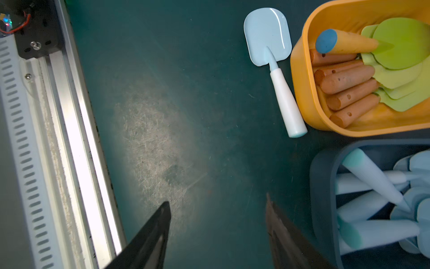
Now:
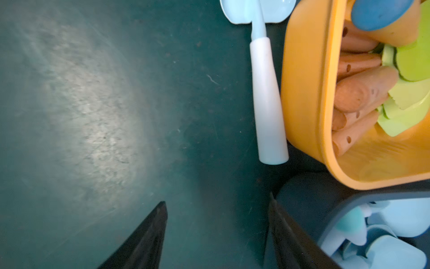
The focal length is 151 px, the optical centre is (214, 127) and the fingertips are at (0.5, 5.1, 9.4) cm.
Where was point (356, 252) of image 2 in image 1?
[404, 216]
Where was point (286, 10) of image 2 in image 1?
[287, 52]
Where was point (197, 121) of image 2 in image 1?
[246, 120]
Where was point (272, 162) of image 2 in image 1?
[297, 135]
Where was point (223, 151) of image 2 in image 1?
[265, 136]
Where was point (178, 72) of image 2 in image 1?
[233, 95]
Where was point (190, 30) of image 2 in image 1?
[237, 74]
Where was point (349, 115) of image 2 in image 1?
[341, 97]
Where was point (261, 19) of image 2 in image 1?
[273, 60]
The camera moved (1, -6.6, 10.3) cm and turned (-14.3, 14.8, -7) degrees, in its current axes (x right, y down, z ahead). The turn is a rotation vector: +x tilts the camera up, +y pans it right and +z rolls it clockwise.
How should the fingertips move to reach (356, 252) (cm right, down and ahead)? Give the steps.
In image 1: (404, 216)
Lens distortion: small
Without the rotation = (404, 216) rotated by (14.3, -14.8, 7) degrees = (309, 172)
Disparity in y = 172 - 252 = -80 px
Pixels from centre = 172 - 127 = 45 px
Depth = (focal length * move down - pixels from centre * move ahead) / disparity = (151 * (-6.6) - 45 * 10.3) / (-80) = (-996.6 - 463.5) / (-80) = -1460.1 / (-80) = 18.3 cm
Right of the camera ~ 17.1 cm
Down from the camera ~ 14.2 cm
From the fingertips = (right, down, depth) - fingertips = (17.1, 14.2, 18.3) - (0.5, 5.1, 9.4) = (16.6, 9.1, 8.9) cm
Between the fingers? no
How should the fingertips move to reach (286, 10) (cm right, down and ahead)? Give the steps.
In image 1: (287, 52)
Lens distortion: small, but non-square pixels can throw off triangulation
Estimated depth ~ 14.1 cm
Right of the camera ~ 6.7 cm
Down from the camera ~ -10.2 cm
From the fingertips = (right, down, depth) - fingertips = (6.7, -10.2, 14.1) - (0.5, 5.1, 9.4) = (6.2, -15.3, 4.7) cm
Between the fingers? no
